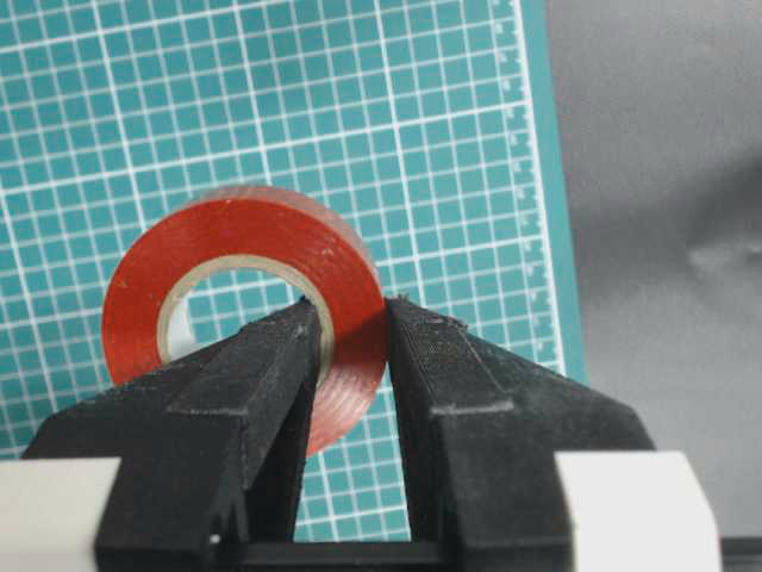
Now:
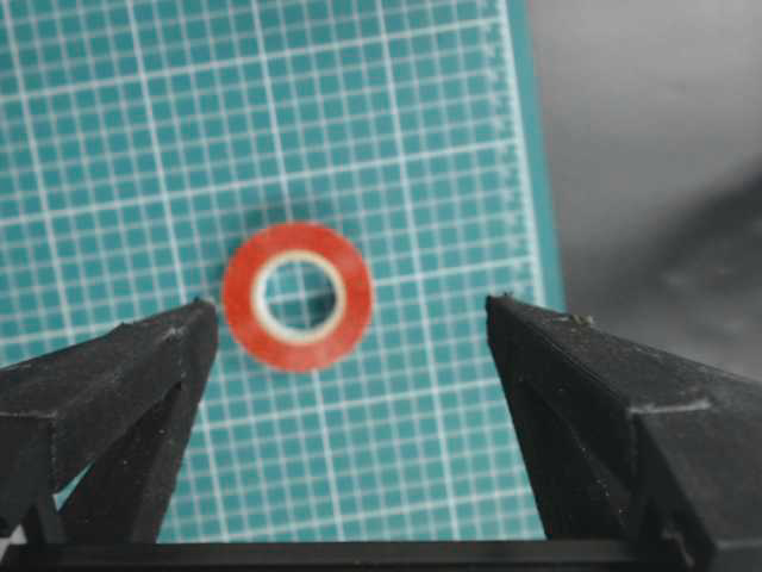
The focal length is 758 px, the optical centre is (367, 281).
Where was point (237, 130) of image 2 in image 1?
[209, 98]
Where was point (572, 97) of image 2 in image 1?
[590, 51]
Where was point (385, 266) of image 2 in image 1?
[381, 245]
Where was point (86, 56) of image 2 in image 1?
[34, 16]
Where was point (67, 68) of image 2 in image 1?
[13, 30]
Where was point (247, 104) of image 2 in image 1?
[219, 67]
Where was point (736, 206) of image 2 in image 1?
out of view
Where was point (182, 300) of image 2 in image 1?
hidden
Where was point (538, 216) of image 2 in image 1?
[551, 189]
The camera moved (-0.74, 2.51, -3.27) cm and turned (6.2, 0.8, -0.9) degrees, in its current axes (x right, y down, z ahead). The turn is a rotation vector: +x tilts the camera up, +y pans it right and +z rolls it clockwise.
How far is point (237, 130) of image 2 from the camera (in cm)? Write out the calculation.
Match in image 1: (209, 98)
Lens distortion: small
Corrected for the turn = (209, 98) rotated by (-6.2, -0.8, 0.9) degrees = (203, 180)
Parallax in y = 180 - 130 = 50 px
Pixels from centre = 180 - 281 = -101 px
Depth = (focal length * move down - pixels from centre * move ahead) / parallax = (758 * 2.51 - (-101) * (-3.27)) / 50 = (1902.58 - 330.27) / 50 = 1572.31 / 50 = 31.4 cm
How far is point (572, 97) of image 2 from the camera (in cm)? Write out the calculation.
Match in image 1: (590, 51)
Lens distortion: small
Corrected for the turn = (590, 51) rotated by (-6.2, -0.8, 0.9) degrees = (576, 142)
Parallax in y = 142 - 97 = 45 px
Pixels from centre = 142 - 281 = -139 px
Depth = (focal length * move down - pixels from centre * move ahead) / parallax = (758 * 2.51 - (-139) * (-3.27)) / 45 = (1902.58 - 454.53) / 45 = 1448.05 / 45 = 32.2 cm
